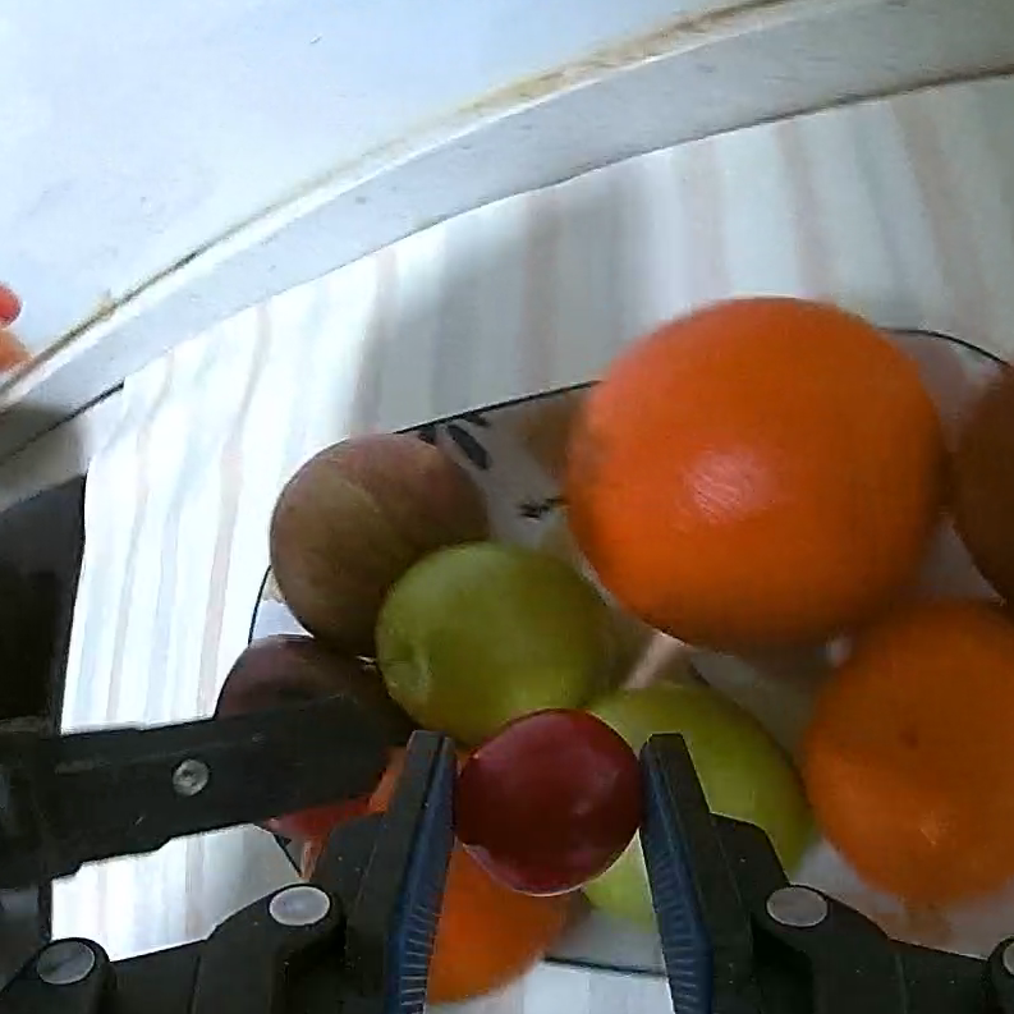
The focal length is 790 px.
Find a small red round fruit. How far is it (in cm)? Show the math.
Position in the image: (553, 790)
Opposite edges: (491, 736), (609, 865)
Apparent span = √((609 - 491)² + (865 - 736)²) = 175 px
Actual span ≈ 2.6 cm
Depth = focal length × actual span / apparent span = 790 × 2.6 / 175 = 11.7 cm
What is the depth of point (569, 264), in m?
0.278
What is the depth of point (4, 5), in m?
0.183
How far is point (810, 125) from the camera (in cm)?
24.0
